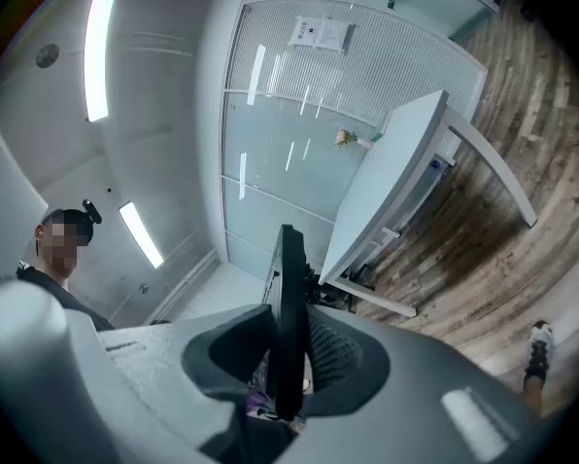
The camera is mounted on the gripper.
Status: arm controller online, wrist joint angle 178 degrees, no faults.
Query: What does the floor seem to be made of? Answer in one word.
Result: Wood
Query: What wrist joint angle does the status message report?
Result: The reported wrist joint angle is 178 degrees.
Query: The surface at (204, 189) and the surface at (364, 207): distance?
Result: approx. 8.2 ft
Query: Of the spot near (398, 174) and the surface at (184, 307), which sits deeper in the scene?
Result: the surface at (184, 307)
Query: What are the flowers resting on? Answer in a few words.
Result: On the white table
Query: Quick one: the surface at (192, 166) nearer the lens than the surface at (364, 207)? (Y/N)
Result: N
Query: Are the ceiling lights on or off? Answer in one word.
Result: On
